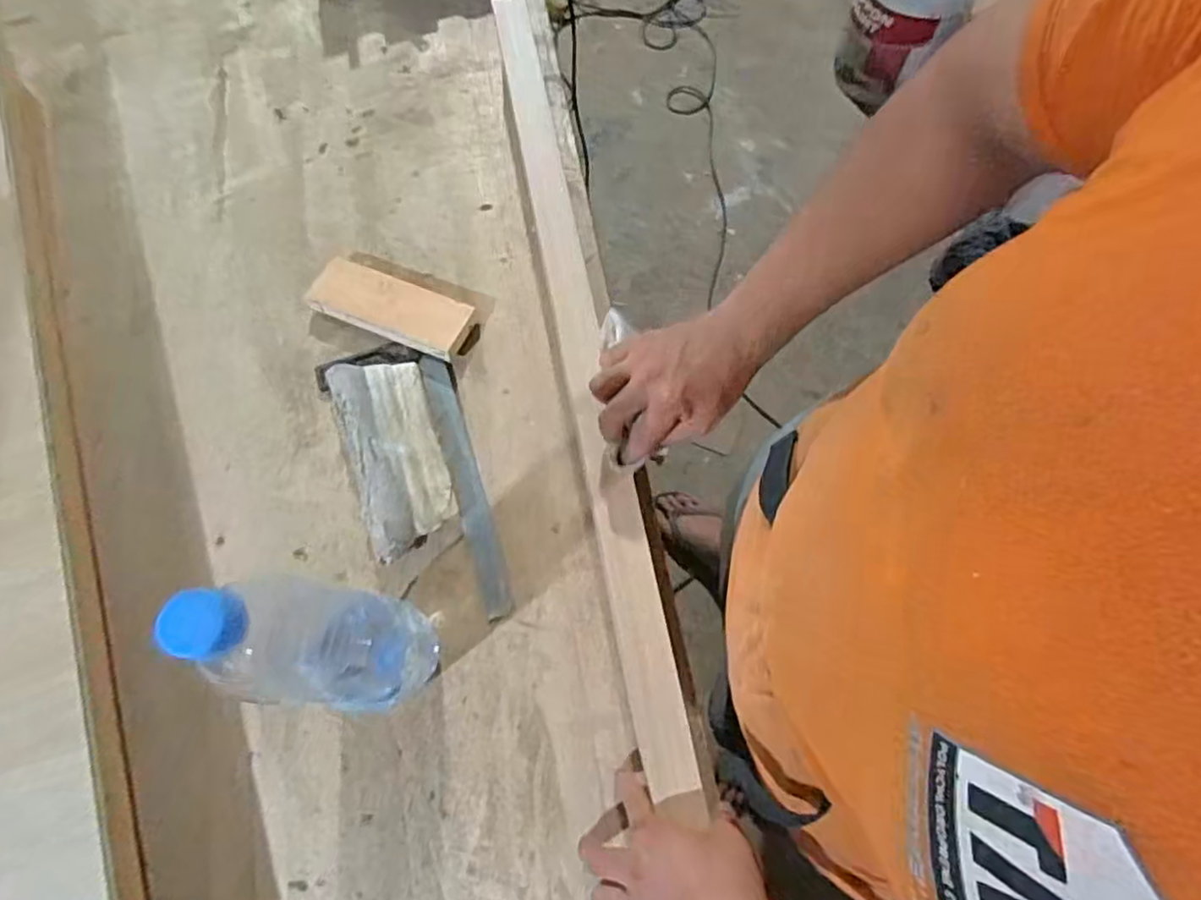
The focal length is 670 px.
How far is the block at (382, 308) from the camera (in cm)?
70.9
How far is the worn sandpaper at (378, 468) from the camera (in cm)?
65.8
